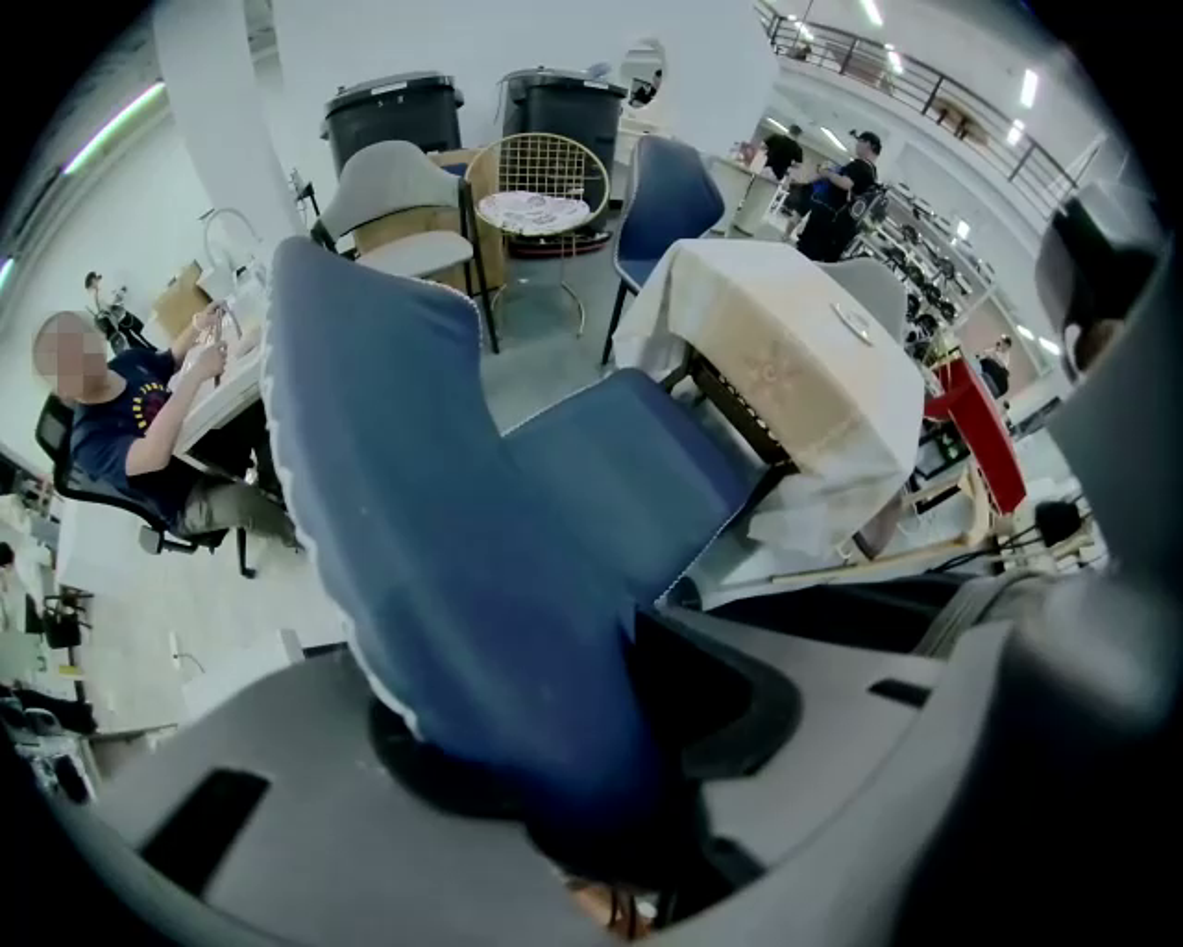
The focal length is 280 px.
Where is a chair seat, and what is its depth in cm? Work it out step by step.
Location: (631, 468)
Opposite edges: (567, 399), (703, 546)
Span in the image = sqrt((703 - 567)^2 + (546 - 399)^2) = 200 px
Real span ≈ 33.7 cm
Depth = focal length * real span / span in the image = 280 * 33.7 / 200 = 47.2 cm
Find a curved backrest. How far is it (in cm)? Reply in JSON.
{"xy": [651, 222], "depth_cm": 63.1}
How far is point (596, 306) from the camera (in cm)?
127.5
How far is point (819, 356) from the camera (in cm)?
35.9
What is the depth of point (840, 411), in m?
0.356
